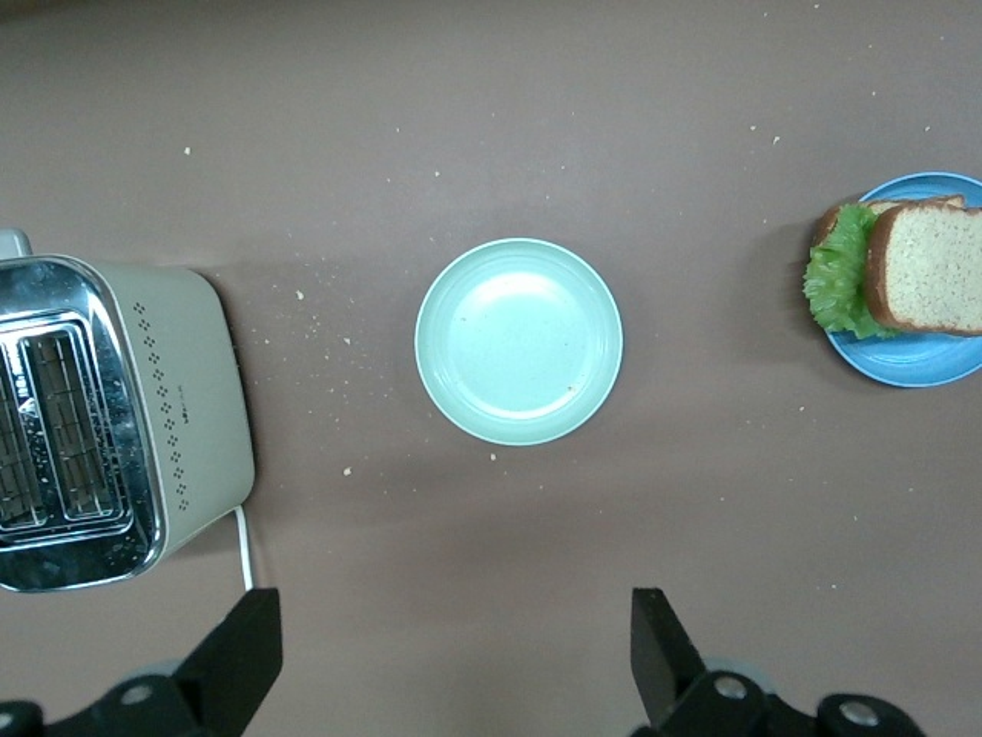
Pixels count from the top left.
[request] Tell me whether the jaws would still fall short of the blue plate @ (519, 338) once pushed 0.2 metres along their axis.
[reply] yep
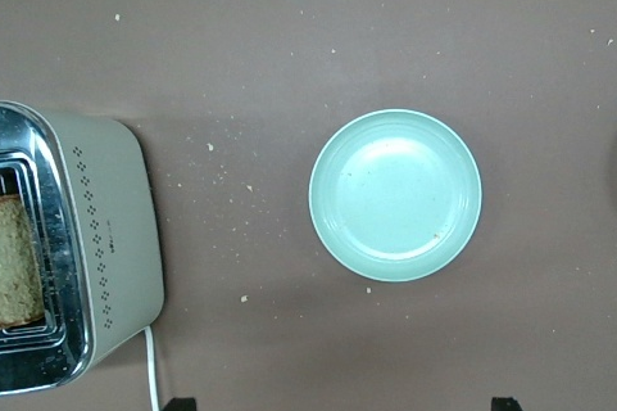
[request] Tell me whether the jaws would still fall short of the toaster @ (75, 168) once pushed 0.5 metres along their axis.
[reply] nope
